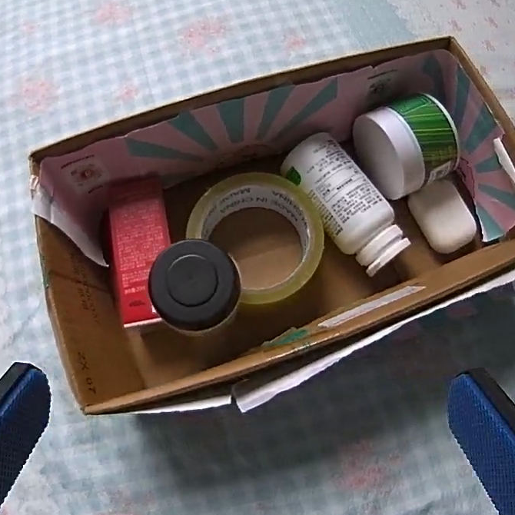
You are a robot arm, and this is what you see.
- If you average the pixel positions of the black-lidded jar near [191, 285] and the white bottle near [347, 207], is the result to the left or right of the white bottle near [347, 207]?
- left
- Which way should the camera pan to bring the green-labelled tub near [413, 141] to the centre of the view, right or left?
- right
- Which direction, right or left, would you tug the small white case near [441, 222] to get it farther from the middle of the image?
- right
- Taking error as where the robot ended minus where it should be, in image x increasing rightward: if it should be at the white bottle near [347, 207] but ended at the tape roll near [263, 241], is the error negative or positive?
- negative
